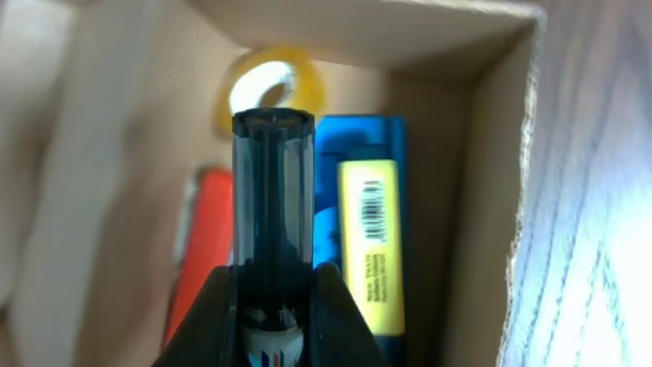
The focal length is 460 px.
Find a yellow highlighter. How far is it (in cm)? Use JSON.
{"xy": [367, 177], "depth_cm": 20.9}
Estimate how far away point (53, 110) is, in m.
0.282
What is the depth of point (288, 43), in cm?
23.8
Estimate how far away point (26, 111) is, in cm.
27.6
